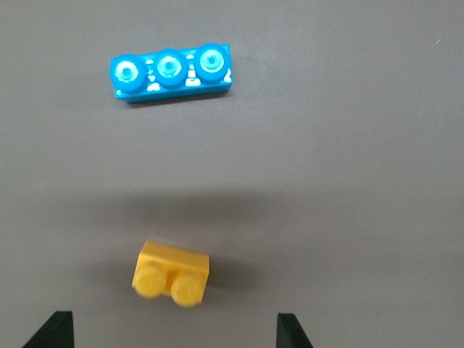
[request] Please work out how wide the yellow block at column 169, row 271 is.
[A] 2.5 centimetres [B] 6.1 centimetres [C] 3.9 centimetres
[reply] B
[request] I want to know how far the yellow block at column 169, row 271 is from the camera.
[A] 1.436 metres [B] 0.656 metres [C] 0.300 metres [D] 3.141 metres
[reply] C
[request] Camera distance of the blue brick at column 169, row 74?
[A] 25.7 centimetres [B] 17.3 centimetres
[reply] A
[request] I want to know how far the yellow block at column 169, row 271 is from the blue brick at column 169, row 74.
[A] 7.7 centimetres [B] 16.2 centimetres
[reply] B
